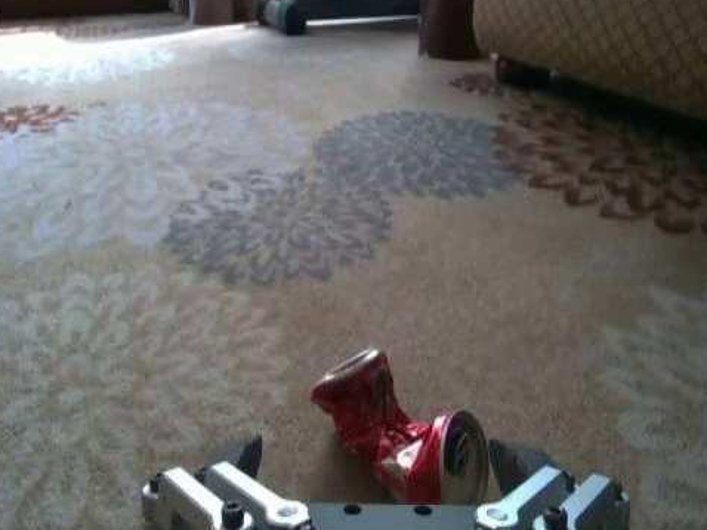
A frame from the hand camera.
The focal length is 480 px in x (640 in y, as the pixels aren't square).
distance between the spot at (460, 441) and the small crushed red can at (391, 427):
4.7 cm
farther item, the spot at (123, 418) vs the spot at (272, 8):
the spot at (272, 8)
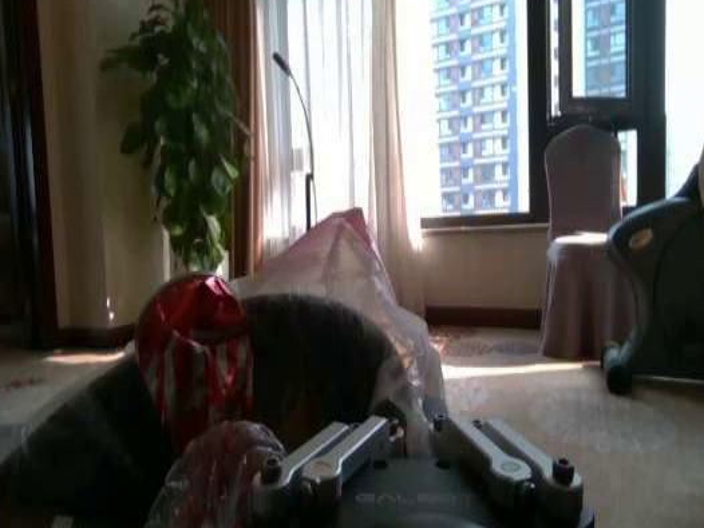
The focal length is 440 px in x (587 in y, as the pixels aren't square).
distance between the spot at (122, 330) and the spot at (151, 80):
129.1 cm
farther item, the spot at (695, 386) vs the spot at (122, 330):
the spot at (122, 330)
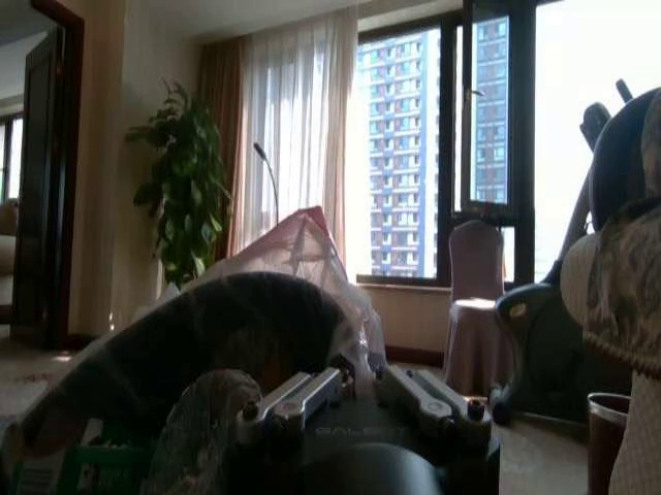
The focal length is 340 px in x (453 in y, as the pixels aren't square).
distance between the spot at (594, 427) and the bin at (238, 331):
132.0 cm
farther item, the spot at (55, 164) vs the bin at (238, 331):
the spot at (55, 164)
